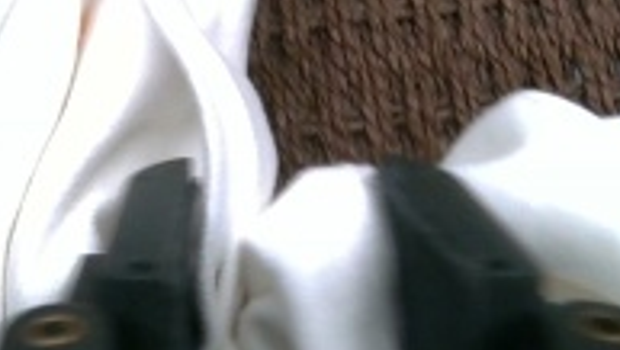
The spot at pixel (579, 329) is how far from the camera?
7.2 centimetres
Work out how far the spot at pixel (345, 36) is from the spot at pixel (306, 168).
3.4 centimetres
Estimate the real-world distance between the spot at pixel (515, 319) and the spot at pixel (361, 120).
10.1 centimetres
What's the distance to the spot at pixel (486, 11) from the camera position?
17.9 centimetres
Out of the spot at pixel (515, 319) and the spot at pixel (306, 168), which one is the farther away?
the spot at pixel (306, 168)
The spot at pixel (361, 120) and the spot at pixel (171, 104): which is further from the camera?
the spot at pixel (361, 120)
From where this photo was taken, how far away is the spot at pixel (345, 36)?
17.4 centimetres
What's the length of the vector from the spot at pixel (579, 329) to the spot at pixel (486, 11)?
12.2 centimetres
